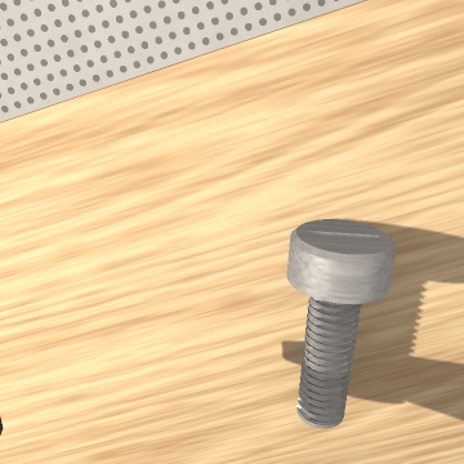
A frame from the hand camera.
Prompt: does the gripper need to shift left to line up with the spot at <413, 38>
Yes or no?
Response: No

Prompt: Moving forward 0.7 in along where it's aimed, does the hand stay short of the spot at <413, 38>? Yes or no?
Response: Yes

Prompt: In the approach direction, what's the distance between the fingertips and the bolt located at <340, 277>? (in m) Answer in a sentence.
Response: The forward offset of the bolt located at <340, 277> from the gripper's fingertips along the gripper's axis is 0.020 m.

